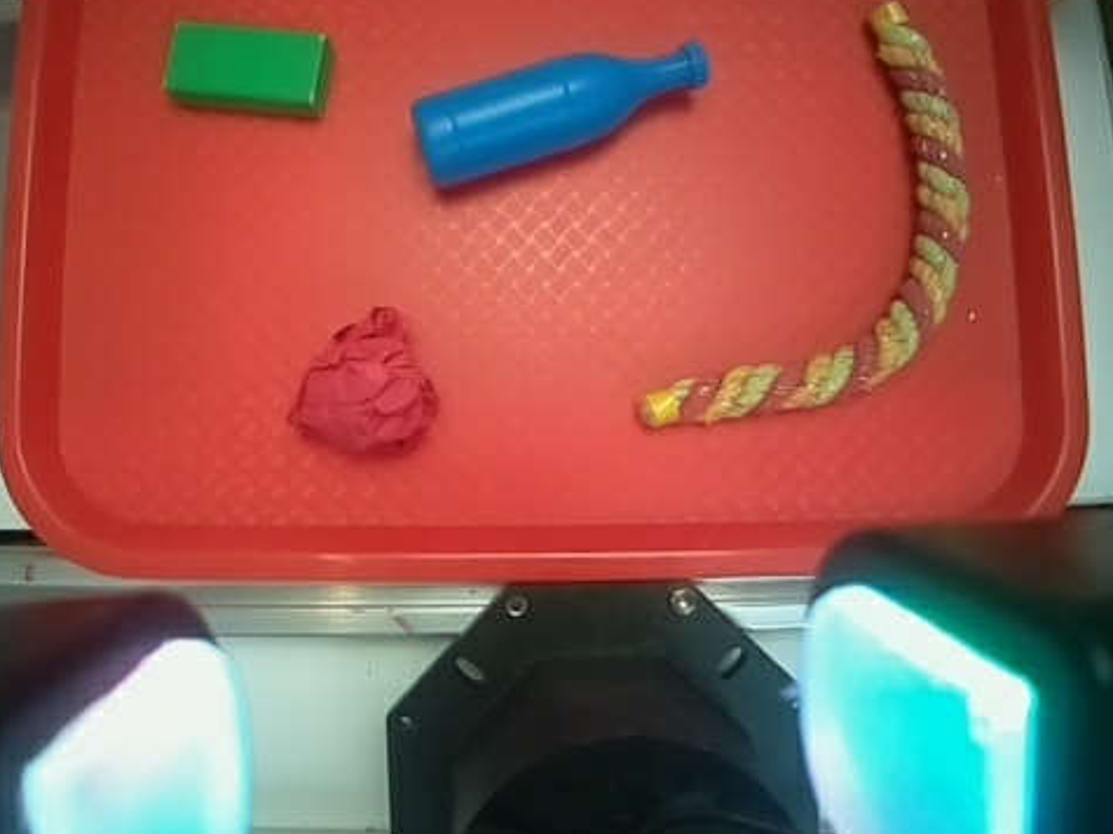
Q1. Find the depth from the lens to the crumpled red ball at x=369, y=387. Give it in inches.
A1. 9.8 inches

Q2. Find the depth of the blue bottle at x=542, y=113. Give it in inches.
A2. 10.5 inches

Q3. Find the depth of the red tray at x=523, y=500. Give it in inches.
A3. 11.2 inches

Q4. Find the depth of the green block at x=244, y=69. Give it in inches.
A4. 11.1 inches

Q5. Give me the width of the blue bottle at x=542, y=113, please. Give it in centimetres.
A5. 3.1 centimetres

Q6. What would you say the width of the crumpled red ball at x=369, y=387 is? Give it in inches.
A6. 1.9 inches

